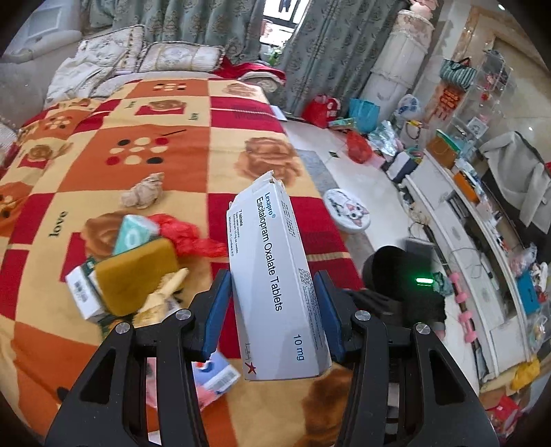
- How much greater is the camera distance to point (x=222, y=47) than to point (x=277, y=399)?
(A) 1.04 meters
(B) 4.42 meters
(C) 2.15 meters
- A
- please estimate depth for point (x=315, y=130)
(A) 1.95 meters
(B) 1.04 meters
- A
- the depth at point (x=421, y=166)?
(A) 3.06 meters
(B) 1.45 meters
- B
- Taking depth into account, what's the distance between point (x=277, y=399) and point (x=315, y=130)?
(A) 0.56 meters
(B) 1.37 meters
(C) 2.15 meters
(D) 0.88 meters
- C
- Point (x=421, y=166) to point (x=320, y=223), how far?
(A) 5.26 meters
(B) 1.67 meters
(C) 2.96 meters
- B
